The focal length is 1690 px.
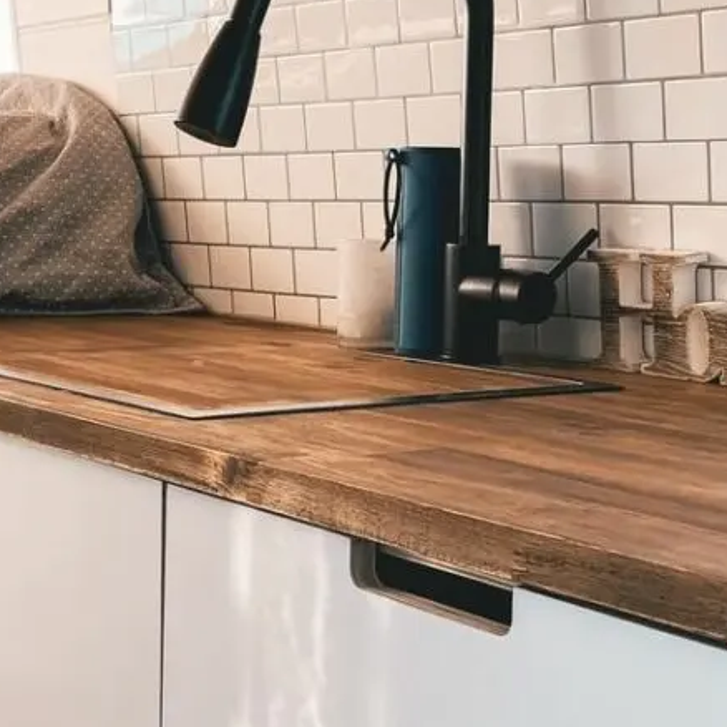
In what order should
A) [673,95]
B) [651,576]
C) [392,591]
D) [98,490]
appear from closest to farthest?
[651,576] < [392,591] < [98,490] < [673,95]

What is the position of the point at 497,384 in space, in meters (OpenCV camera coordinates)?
(0.12, 0.02, 1.56)

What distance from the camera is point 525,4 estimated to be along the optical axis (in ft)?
5.82

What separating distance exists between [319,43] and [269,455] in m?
1.09

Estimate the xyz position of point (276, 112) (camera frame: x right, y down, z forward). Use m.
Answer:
(-0.11, -0.31, 2.16)

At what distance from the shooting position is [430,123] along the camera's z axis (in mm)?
1931

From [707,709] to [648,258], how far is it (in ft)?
3.04

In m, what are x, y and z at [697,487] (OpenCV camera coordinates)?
(0.20, 0.07, 0.99)

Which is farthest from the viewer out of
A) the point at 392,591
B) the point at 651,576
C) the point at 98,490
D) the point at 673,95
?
the point at 673,95

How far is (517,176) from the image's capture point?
1.82 metres

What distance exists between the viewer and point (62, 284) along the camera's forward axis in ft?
7.39

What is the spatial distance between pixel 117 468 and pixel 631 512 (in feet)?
1.50

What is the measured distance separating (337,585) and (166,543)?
0.69 ft

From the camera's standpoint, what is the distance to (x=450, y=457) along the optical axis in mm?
1097

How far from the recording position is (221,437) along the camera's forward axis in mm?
1160

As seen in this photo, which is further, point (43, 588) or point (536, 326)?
point (536, 326)

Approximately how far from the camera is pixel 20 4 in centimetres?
270

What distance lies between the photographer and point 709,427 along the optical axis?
4.21ft

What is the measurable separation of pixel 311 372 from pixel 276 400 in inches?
9.3

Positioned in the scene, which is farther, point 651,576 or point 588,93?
point 588,93

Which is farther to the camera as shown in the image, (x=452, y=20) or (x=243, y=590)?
(x=452, y=20)

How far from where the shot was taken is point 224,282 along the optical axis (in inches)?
91.9

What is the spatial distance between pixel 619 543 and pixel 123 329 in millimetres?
1368
